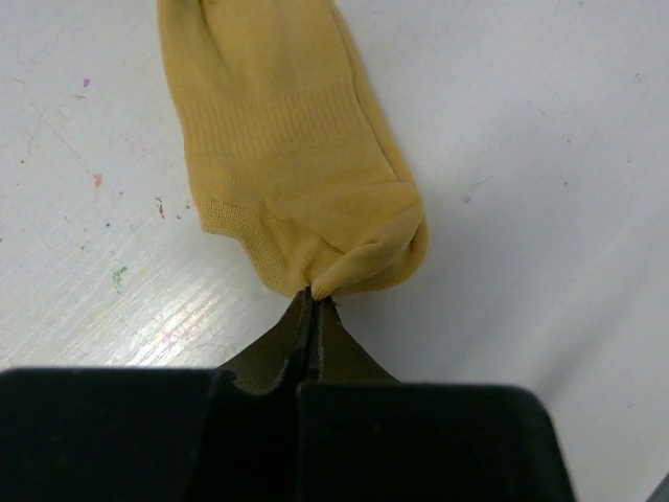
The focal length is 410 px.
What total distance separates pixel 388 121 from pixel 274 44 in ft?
0.18

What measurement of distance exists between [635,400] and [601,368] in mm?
19

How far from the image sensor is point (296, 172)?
154mm

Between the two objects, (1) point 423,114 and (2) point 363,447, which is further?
(1) point 423,114

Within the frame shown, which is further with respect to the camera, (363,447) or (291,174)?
(291,174)

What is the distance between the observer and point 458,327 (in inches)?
6.54

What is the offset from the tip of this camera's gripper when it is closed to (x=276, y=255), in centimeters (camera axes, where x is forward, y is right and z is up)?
(0.2, -1.5, 1.7)

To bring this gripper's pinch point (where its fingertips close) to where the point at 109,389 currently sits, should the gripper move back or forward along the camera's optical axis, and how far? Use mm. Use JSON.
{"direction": "back", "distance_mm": 117}

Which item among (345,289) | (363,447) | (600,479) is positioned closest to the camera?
(363,447)

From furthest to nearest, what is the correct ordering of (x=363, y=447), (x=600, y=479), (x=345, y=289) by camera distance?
(x=600, y=479)
(x=345, y=289)
(x=363, y=447)

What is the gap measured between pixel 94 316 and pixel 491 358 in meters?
0.16

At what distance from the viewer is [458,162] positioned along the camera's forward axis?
6.82 inches

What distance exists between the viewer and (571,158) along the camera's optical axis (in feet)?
0.58

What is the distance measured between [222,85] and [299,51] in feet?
0.11

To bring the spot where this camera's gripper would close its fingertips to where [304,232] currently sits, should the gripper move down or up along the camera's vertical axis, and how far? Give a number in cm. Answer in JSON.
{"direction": "up", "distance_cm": 2.5}

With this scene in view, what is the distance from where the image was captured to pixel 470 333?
0.545 feet

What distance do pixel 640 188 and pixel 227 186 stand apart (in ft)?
0.58

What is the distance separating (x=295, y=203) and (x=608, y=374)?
0.15 m

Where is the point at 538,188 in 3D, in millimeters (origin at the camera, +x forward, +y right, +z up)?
(174, 88, 28)

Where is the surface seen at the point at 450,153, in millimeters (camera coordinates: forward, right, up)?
(173, 50, 43)

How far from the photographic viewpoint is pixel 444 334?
0.543 ft

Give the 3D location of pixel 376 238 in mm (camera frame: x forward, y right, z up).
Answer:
(141, 15, 5)

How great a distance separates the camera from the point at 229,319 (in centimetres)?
16.0

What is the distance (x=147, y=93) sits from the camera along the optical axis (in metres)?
0.17

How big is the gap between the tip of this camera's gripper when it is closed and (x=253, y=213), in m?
0.04

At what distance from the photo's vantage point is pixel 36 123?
0.16 meters

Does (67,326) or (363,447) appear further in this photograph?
(67,326)
